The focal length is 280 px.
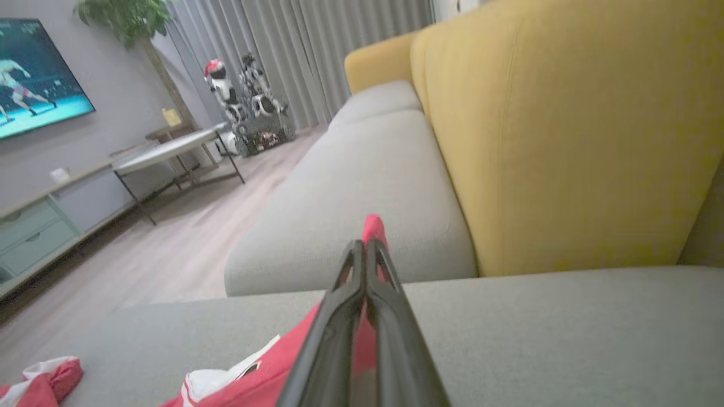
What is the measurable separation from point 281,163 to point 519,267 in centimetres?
237.5

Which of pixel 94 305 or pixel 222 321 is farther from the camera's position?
pixel 94 305

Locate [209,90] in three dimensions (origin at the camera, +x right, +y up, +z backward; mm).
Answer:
(-1947, 1738, -3506)

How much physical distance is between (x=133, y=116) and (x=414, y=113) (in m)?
2.87

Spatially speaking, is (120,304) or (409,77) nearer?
(120,304)

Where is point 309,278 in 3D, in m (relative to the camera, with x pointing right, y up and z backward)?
(-0.110, -0.108, -0.574)

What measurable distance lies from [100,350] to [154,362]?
0.15 m

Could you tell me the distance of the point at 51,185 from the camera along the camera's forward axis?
1.86 metres

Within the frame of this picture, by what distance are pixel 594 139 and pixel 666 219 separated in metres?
0.18

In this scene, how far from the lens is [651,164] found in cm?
33.7

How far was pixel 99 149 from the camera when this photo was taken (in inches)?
90.88

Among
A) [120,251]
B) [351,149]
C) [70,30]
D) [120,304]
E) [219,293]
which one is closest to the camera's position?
[351,149]

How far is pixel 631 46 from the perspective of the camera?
28.1 cm

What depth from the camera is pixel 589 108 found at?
31.6 centimetres

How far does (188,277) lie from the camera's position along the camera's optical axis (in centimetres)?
130.9

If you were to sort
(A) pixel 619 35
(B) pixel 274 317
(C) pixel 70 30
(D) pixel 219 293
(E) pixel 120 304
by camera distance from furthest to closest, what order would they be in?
(C) pixel 70 30 > (E) pixel 120 304 > (D) pixel 219 293 > (B) pixel 274 317 > (A) pixel 619 35

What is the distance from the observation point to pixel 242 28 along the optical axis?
316.3 cm

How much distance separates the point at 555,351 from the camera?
26.0cm

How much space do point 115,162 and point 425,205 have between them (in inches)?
102.36

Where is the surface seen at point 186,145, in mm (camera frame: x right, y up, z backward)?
(-1214, 559, -1909)

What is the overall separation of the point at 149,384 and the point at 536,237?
57.9 centimetres

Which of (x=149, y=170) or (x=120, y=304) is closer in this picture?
(x=120, y=304)

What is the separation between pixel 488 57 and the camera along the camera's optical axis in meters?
0.36
